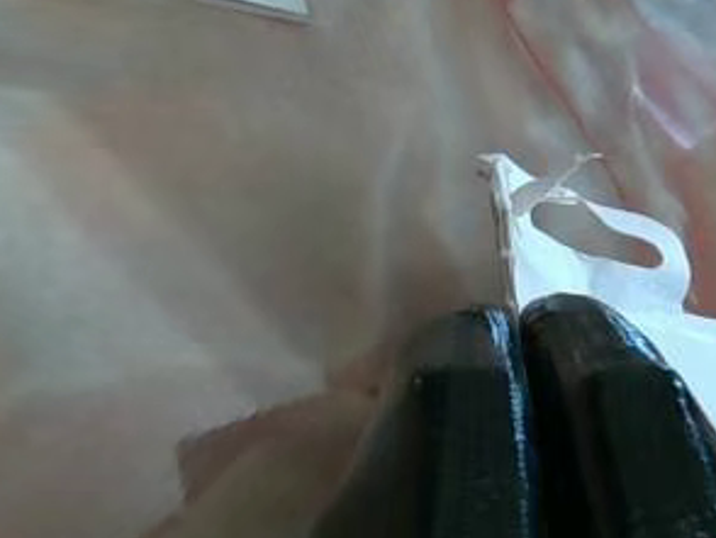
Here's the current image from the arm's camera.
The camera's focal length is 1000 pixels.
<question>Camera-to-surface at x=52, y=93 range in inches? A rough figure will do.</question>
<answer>5 in.</answer>
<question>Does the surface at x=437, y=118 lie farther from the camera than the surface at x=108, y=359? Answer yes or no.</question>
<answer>Yes.</answer>
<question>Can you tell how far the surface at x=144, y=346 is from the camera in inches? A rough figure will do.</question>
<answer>4 in.</answer>
